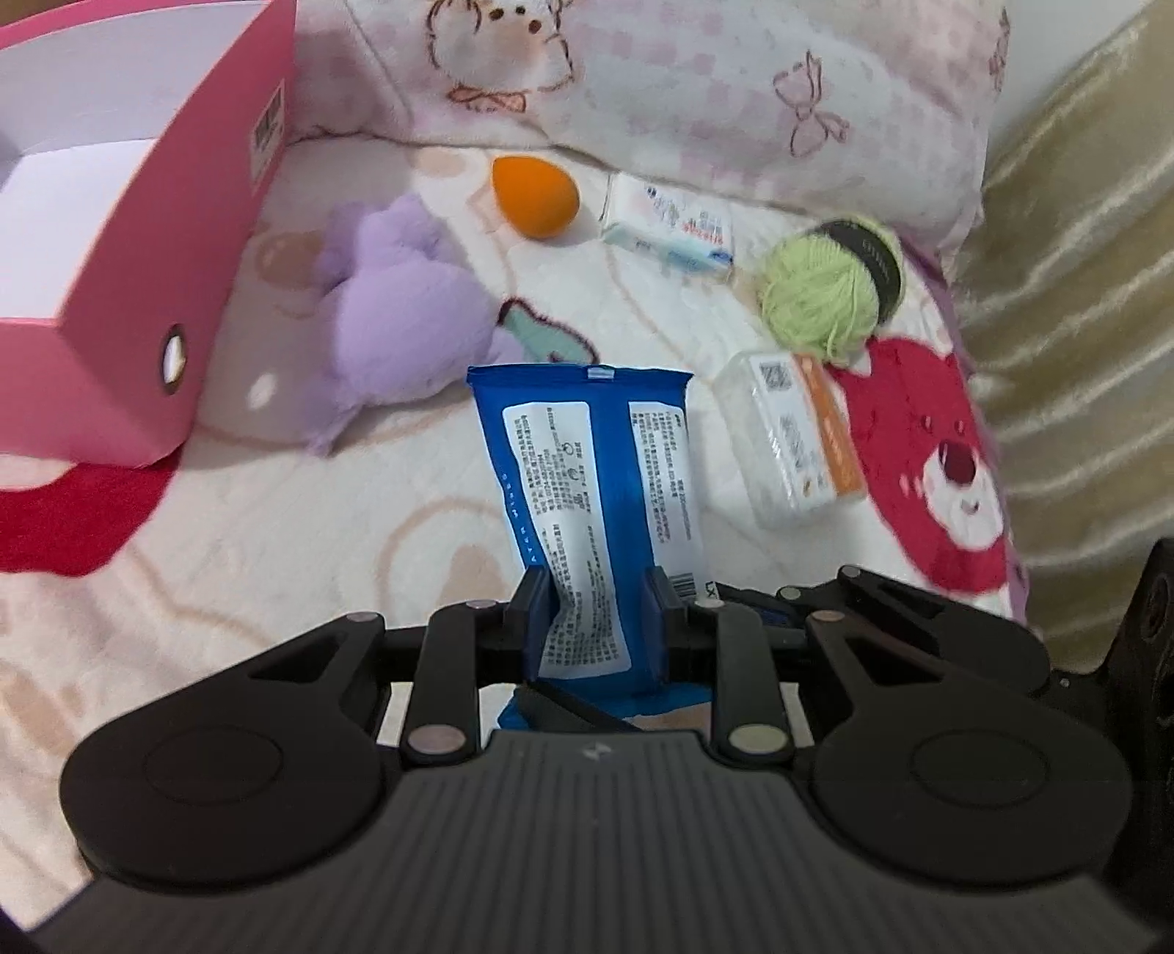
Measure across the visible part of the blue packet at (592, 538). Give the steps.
Real size ≈ 10.4 cm
Opposite edges: (578, 365), (606, 698)
Size in pixels = √((606 − 578)² + (698 − 365)²) = 334 px
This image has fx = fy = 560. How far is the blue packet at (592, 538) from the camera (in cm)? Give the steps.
Distance from the camera = focal length × real size / size in pixels = 560 × 10.4 / 334 = 17.4 cm
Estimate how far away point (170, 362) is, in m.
0.152
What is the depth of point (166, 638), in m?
0.151
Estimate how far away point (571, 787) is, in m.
0.057
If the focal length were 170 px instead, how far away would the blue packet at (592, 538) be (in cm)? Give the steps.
Distance from the camera = focal length × real size / size in pixels = 170 × 10.4 / 334 = 5.3 cm
